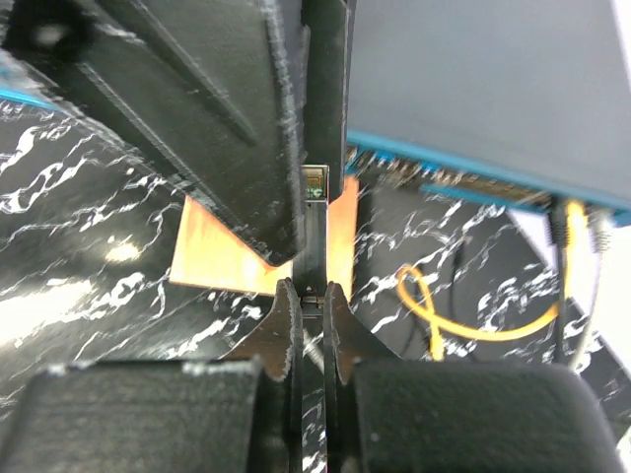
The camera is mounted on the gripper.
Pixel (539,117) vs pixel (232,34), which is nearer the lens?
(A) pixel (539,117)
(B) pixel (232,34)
B
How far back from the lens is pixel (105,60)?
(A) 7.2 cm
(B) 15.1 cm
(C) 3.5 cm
A
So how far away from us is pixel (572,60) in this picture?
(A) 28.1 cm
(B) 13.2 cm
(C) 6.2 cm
A
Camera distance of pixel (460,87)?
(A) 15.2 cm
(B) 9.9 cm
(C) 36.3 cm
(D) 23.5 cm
D
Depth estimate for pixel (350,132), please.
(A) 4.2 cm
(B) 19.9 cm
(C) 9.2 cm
B
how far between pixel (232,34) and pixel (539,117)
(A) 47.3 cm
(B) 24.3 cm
B
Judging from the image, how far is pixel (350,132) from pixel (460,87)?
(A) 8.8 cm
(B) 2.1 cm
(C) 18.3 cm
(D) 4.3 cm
A
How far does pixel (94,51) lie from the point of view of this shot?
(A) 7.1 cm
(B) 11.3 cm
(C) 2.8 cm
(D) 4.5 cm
A
